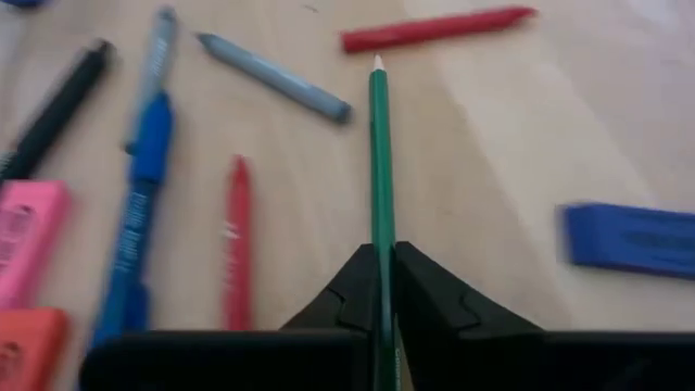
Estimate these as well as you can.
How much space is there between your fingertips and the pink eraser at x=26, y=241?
roughly 115 millimetres
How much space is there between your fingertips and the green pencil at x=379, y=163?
roughly 29 millimetres
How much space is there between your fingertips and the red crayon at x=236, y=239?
roughly 45 millimetres
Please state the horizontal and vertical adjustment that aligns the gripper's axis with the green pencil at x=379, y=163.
1 millimetre to the left and 27 millimetres up
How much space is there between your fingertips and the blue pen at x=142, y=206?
roughly 76 millimetres
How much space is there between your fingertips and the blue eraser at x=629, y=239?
roughly 69 millimetres
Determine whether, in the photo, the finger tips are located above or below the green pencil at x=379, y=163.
below
